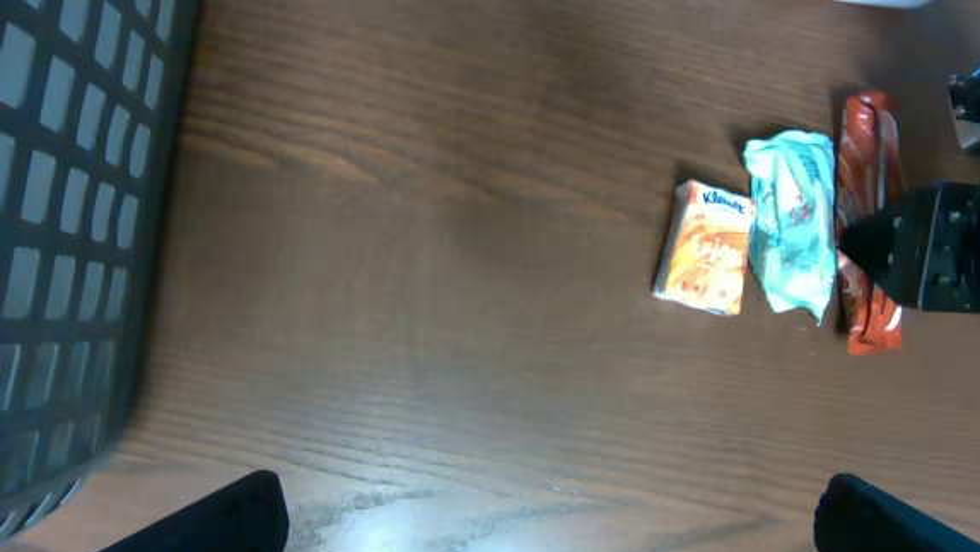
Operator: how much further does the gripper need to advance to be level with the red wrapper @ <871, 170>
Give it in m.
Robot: 0.29 m
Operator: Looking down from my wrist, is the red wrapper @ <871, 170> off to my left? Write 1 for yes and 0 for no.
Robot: 0
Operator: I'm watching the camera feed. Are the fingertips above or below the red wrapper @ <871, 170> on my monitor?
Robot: below
